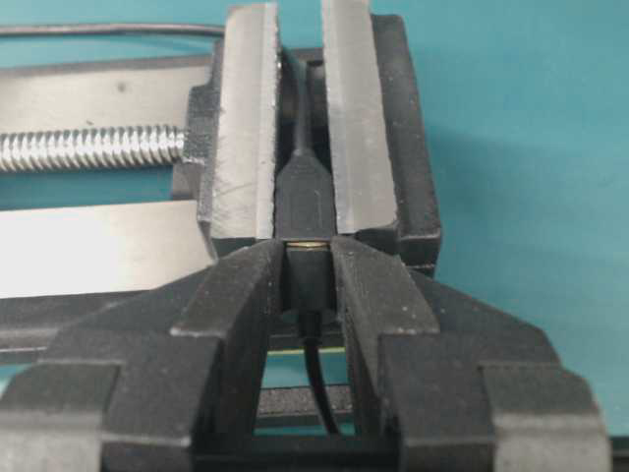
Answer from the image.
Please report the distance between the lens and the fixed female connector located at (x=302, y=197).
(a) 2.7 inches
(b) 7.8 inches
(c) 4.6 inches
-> b
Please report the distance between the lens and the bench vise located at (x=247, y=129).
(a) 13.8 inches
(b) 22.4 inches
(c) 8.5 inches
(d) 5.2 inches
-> c
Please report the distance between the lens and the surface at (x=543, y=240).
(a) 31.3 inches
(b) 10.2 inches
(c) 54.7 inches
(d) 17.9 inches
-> b
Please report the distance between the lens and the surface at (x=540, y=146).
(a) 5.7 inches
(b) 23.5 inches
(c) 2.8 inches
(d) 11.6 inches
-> d
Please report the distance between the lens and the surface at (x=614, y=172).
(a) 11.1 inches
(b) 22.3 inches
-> a
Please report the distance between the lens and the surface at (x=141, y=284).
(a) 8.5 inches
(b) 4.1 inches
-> a
